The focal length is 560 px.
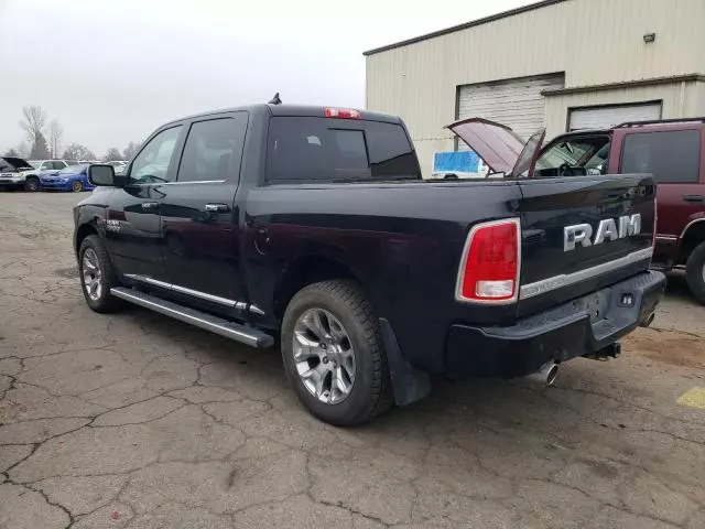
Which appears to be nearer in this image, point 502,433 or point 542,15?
point 502,433

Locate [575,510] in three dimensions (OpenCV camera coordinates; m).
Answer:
(0.99, 1.09, 2.50)

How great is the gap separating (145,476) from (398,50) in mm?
19141

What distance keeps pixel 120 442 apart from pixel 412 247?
6.35ft

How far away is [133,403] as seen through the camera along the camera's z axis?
359cm

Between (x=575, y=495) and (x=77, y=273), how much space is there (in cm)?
742

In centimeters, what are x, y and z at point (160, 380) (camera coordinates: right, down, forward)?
(-136, 82, 398)

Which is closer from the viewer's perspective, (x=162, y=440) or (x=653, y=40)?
(x=162, y=440)

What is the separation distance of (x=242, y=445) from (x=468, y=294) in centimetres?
151

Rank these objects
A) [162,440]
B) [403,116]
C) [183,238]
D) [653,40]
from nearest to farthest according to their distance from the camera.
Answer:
[162,440] → [183,238] → [653,40] → [403,116]

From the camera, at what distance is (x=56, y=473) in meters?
2.78

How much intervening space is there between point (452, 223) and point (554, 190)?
1.83ft

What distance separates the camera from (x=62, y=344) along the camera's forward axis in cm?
475

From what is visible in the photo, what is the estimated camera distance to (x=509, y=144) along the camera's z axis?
5.02m

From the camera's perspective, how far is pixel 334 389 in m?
3.25

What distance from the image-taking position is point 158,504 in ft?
8.32

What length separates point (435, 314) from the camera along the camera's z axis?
2607 mm

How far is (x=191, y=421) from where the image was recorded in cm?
335

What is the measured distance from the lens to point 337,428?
3262 mm

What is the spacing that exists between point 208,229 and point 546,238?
7.51 ft

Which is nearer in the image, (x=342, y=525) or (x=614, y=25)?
(x=342, y=525)

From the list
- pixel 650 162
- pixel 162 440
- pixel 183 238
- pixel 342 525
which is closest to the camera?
pixel 342 525

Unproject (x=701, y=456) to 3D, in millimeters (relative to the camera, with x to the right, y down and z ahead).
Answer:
(1827, 1007, 2947)
